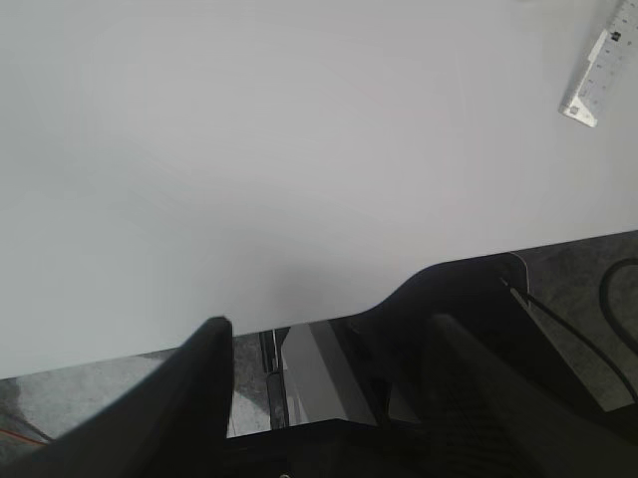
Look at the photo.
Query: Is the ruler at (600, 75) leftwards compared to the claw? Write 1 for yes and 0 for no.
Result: 0
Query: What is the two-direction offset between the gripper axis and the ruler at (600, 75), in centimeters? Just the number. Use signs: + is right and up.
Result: [18.3, 4.7]
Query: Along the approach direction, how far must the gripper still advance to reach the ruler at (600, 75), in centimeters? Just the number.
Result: 24.2
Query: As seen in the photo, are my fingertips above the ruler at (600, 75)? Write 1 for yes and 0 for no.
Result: 0
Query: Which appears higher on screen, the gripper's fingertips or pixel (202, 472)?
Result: the gripper's fingertips
